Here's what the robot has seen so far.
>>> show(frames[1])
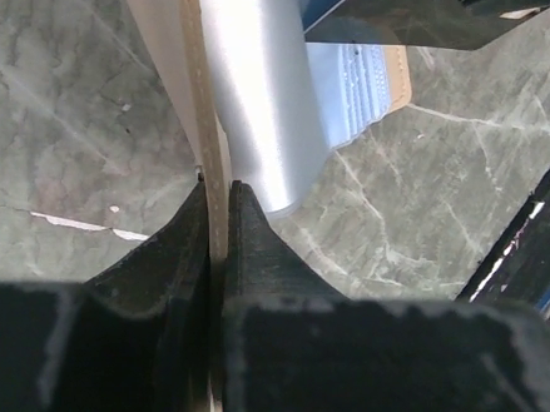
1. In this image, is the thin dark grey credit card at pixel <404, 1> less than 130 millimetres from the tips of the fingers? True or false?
True
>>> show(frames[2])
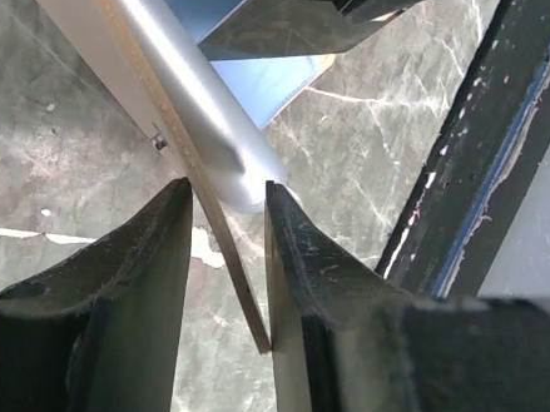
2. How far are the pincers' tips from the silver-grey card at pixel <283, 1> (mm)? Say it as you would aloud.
Fifty-four millimetres
